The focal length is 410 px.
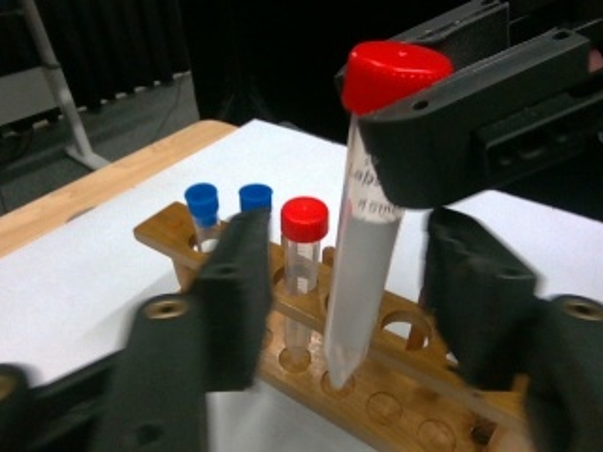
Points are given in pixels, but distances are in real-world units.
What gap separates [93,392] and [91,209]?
0.386 metres

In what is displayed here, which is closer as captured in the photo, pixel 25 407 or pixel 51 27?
pixel 25 407

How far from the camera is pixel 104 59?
2098mm

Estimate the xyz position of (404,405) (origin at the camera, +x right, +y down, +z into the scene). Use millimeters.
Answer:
(58, 101, 227)

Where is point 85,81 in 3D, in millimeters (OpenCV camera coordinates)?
(-1076, -720, 2058)

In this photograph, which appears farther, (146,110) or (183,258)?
(146,110)

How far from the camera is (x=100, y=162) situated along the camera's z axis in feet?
5.464

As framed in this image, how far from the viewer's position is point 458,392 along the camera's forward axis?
161 mm

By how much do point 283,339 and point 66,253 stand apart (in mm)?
219

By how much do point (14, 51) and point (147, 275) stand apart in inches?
77.30

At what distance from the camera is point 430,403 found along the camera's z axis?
0.227 m

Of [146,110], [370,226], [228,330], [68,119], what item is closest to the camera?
[228,330]

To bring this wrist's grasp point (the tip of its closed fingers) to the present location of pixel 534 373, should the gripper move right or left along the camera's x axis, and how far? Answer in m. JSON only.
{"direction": "right", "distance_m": 0.028}

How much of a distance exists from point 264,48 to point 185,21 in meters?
0.267

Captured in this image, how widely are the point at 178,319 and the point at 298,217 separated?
0.108 metres

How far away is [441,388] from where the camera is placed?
0.164 meters

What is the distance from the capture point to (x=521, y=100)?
0.067 metres

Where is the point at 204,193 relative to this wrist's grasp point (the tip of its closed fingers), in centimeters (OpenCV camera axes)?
(-6.1, -2.4, 9.6)

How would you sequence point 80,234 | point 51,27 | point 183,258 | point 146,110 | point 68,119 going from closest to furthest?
1. point 183,258
2. point 80,234
3. point 68,119
4. point 51,27
5. point 146,110

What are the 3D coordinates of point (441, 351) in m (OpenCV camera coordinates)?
(0.060, 0.054, 0.174)

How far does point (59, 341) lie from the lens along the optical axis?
0.937 ft

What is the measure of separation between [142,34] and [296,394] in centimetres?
242.0

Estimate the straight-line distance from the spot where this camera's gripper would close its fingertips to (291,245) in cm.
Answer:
7.1

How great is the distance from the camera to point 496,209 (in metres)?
0.391

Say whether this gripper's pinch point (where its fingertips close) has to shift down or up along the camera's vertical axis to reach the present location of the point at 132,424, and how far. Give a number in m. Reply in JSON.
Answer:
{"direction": "down", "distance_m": 0.016}

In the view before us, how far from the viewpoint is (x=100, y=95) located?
2154mm

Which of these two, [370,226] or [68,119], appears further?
[68,119]
